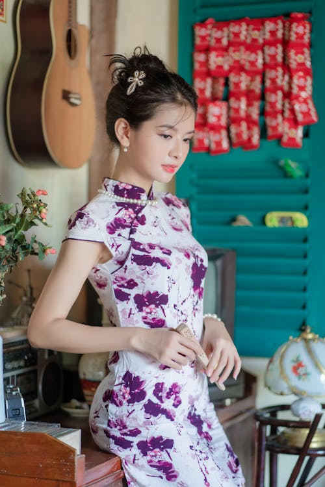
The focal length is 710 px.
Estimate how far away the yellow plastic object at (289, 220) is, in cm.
290.2
